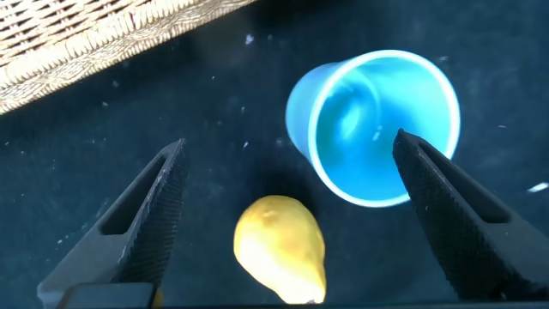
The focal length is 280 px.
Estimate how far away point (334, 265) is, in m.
0.27
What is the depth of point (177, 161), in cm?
11.0
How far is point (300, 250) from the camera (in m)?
0.19
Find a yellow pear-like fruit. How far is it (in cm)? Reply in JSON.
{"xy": [279, 241], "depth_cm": 19.1}
